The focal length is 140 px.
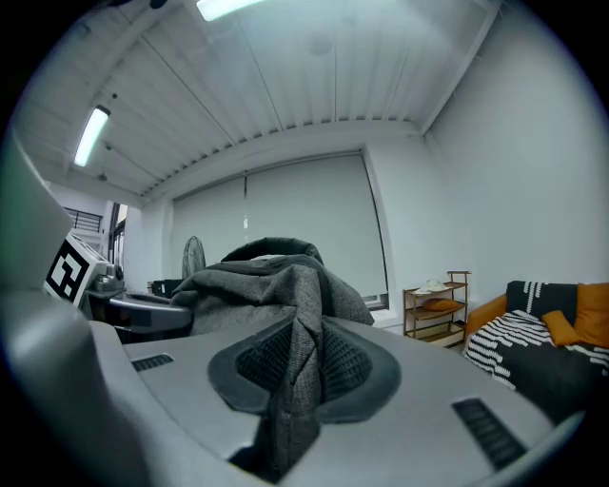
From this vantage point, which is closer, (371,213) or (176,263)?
(371,213)

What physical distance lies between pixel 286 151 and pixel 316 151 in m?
0.489

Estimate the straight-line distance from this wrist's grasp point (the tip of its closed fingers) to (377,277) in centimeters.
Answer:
208.0

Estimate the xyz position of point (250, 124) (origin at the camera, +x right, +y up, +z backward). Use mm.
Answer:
(-846, 1845, -1776)

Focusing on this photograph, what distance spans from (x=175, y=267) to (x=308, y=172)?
128.52 inches

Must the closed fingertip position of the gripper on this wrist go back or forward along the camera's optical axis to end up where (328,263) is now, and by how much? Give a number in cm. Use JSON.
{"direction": "forward", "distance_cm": 188.7}

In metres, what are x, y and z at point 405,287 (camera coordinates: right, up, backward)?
(1.263, -0.558, -1.570)

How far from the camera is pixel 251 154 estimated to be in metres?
2.070

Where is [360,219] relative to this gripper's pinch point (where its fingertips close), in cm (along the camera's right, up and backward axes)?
(80.0, 40.8, -190.8)

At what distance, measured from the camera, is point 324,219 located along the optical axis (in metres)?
2.085

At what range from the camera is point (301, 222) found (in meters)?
2.127

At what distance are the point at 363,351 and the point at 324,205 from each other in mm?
2146

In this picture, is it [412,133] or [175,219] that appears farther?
[175,219]

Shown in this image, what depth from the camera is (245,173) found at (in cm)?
237.0

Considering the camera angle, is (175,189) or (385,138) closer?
(385,138)

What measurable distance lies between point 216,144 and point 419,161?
3.400 meters

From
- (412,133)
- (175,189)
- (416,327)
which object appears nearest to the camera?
(416,327)

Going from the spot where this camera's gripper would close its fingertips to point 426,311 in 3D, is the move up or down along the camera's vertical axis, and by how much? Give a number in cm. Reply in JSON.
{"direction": "down", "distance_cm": 76.6}

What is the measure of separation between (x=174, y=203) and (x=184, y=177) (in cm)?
84.2

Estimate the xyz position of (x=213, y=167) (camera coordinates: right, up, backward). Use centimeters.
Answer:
(-165.2, 136.2, -216.7)

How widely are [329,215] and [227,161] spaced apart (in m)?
1.954

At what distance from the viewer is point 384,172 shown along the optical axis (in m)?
1.812

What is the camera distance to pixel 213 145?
198.5cm

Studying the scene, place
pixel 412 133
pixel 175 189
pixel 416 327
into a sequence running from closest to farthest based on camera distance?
pixel 416 327 → pixel 412 133 → pixel 175 189

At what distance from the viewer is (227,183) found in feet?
7.965

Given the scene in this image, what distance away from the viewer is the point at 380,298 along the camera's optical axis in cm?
210.5

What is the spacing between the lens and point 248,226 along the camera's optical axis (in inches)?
88.23
